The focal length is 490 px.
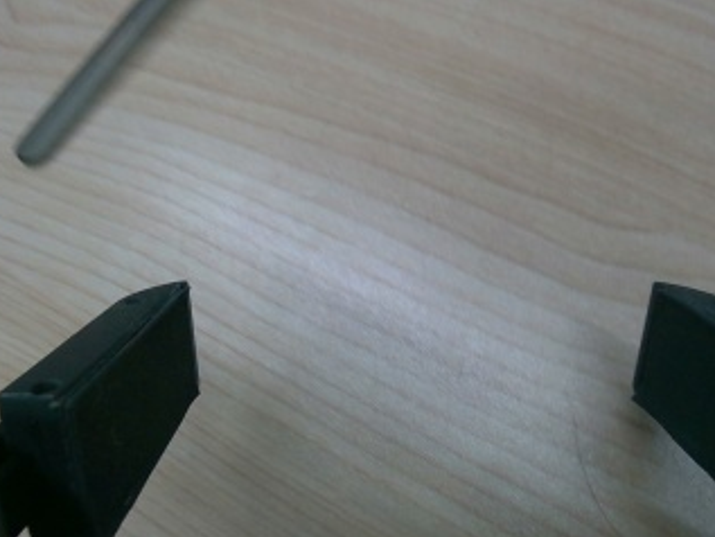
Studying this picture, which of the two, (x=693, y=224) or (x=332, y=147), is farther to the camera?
(x=332, y=147)

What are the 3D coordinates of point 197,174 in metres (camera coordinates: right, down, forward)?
(-0.046, -0.027, 0.142)

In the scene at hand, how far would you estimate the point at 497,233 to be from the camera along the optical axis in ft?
0.400

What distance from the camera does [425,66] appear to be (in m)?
0.144

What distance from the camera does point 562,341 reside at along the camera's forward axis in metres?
0.110

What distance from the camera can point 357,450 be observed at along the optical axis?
0.109m

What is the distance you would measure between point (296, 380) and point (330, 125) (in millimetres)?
72

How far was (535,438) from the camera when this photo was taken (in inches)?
4.09

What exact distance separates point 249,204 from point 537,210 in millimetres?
76

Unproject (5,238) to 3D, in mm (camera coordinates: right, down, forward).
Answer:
(-102, -9, 144)

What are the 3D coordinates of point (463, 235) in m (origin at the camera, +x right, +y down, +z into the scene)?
(0.027, -0.008, 0.123)

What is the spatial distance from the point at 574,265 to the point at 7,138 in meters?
0.172

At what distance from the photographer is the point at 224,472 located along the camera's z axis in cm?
11.2

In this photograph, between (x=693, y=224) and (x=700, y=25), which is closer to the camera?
(x=693, y=224)

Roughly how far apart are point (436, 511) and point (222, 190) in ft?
0.321

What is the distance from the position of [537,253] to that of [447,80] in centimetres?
5.9

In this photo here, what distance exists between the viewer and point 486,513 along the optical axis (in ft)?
0.329

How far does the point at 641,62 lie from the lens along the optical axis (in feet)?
0.440

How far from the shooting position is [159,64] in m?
0.160

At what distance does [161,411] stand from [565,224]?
0.323 feet
